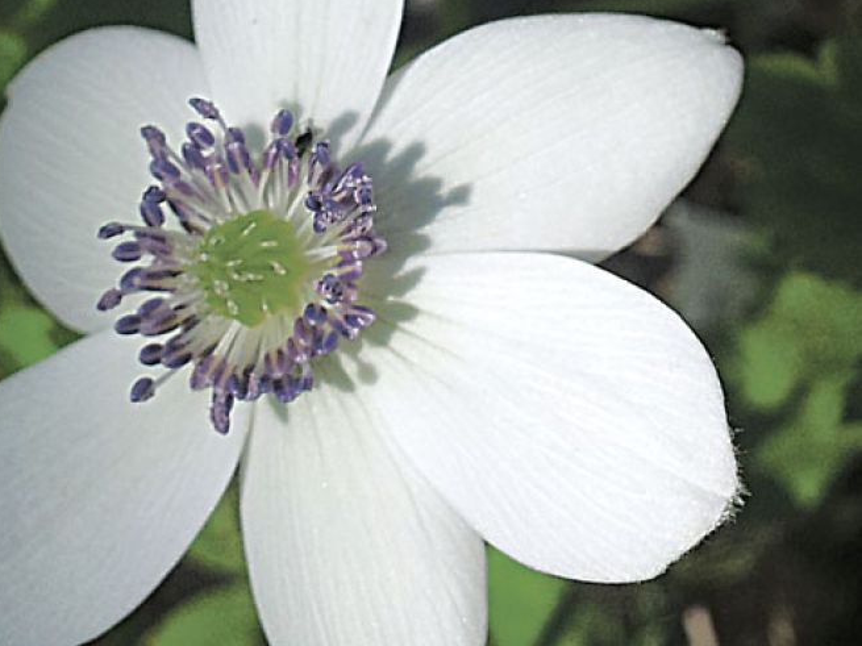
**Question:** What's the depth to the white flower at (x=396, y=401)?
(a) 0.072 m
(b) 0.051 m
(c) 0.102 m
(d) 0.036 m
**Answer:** c

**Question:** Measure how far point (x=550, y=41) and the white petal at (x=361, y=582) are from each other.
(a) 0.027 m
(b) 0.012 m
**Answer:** a

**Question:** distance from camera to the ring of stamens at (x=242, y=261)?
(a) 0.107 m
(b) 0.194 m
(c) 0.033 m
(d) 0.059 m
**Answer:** a

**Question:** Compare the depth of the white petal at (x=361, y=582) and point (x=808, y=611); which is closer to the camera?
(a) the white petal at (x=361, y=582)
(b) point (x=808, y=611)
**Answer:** a

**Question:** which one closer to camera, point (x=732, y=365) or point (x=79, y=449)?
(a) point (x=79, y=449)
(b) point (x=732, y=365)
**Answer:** a

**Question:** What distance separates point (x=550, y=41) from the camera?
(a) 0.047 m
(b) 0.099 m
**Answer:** b

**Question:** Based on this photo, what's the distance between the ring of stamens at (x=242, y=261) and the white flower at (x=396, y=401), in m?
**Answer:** 0.011 m

